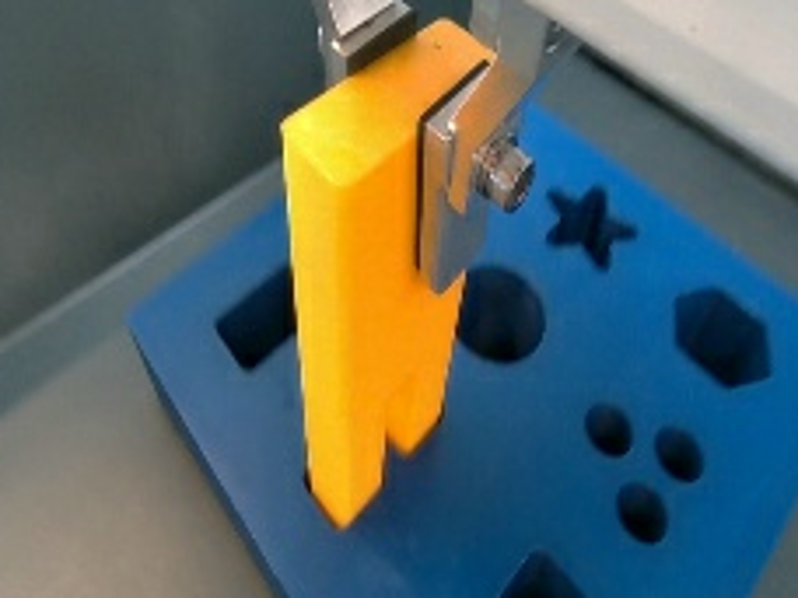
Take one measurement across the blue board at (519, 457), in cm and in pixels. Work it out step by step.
True span ≈ 23.9 cm
Edge pixels: (284, 597), (790, 297)
Span in pixels = √((790 - 284)² + (597 - 297)²) = 588 px
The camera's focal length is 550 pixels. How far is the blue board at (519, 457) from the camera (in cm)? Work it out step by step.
Distance = focal length · true span / span in pixels = 550 · 23.9 / 588 = 22.4 cm
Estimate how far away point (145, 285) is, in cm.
31.2
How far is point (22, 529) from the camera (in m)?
0.24
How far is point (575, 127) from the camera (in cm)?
38.4
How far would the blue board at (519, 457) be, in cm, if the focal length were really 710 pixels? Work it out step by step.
Distance = focal length · true span / span in pixels = 710 · 23.9 / 588 = 28.9 cm
